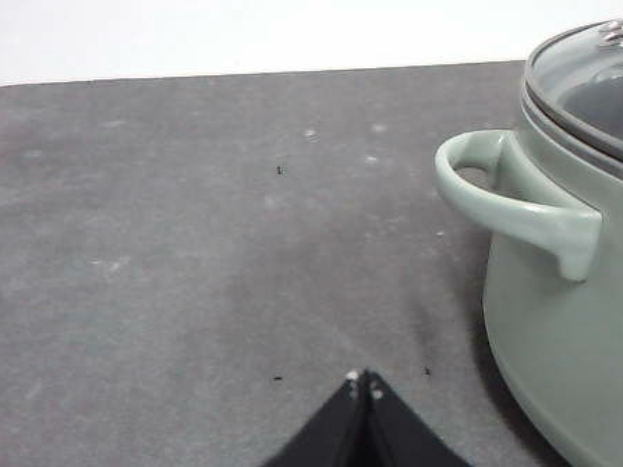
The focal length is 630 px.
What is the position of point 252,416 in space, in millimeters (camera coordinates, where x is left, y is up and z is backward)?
(26, -82, -282)

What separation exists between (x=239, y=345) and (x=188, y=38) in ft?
1.597

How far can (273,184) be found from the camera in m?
0.484

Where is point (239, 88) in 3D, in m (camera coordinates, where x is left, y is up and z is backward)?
(0.076, 0.154, -0.692)

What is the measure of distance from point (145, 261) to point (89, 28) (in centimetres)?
40.8

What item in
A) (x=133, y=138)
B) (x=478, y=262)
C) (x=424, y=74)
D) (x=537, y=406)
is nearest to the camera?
(x=537, y=406)

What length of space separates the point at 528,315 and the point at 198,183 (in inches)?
12.54

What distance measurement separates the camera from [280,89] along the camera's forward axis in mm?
682

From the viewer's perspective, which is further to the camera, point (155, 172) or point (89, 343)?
point (155, 172)

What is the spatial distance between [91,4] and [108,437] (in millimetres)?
548

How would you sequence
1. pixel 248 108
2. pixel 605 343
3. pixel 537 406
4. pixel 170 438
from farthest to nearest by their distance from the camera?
pixel 248 108
pixel 170 438
pixel 537 406
pixel 605 343

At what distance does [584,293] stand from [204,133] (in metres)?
0.442

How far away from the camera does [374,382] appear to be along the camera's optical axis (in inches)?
4.95

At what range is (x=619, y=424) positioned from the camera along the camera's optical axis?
0.641ft

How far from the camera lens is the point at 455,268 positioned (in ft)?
1.234

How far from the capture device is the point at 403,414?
0.347 feet

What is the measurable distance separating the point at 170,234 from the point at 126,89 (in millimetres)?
329

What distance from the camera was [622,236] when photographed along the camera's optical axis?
176mm

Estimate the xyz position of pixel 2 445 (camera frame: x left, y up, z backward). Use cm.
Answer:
(13.1, -9.0, -27.7)

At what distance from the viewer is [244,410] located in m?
0.285

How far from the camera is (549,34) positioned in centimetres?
74.4

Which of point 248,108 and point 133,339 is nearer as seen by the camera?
point 133,339

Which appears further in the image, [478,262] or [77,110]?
[77,110]
